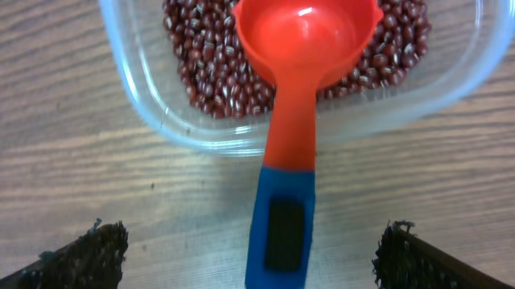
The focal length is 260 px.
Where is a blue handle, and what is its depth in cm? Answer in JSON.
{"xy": [278, 258], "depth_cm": 9.3}
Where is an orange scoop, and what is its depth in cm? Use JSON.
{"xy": [304, 36], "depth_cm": 14.5}
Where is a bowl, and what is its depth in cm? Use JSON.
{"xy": [472, 22], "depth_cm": 16.7}
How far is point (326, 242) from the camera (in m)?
0.195
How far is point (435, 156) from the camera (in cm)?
18.0
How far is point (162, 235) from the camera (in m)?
0.201
